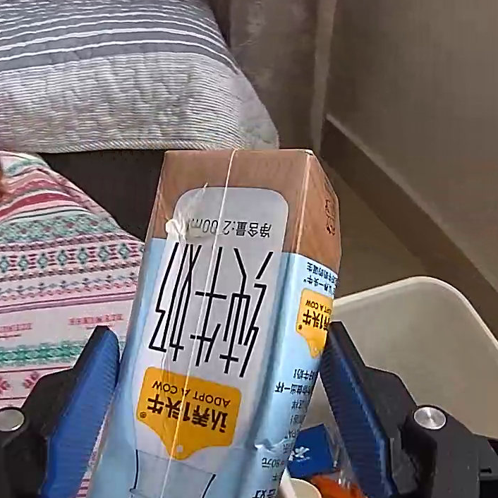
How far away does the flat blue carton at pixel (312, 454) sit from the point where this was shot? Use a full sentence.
The distance between the lens and the flat blue carton at pixel (312, 454) is 40.9 cm.

